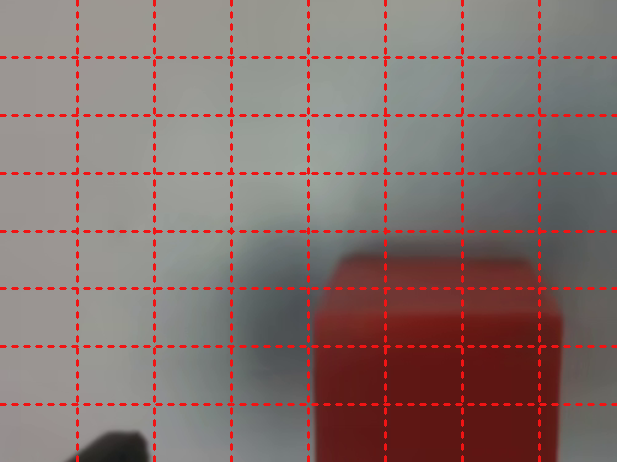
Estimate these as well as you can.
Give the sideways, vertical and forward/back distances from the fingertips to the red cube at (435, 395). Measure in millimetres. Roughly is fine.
Right by 5mm, up by 8mm, forward by 6mm.
